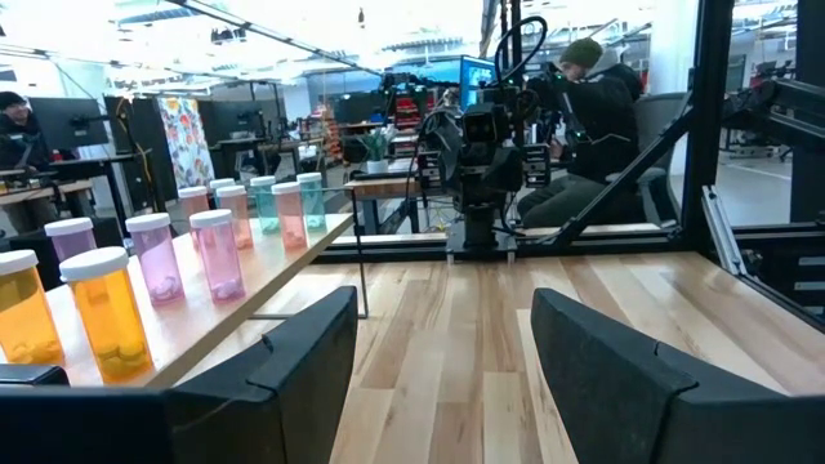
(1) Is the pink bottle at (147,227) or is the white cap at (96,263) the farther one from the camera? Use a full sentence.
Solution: Between the pink bottle at (147,227) and the white cap at (96,263), the greater distance from the camera belongs to the pink bottle.
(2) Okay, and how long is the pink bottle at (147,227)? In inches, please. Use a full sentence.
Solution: The estimated length of the pink bottle at (147,227) is 2.3 in.
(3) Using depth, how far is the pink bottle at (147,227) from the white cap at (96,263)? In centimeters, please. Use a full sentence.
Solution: The estimated distance from the white cap at (96,263) to the pink bottle at (147,227) is 8.8 cm.
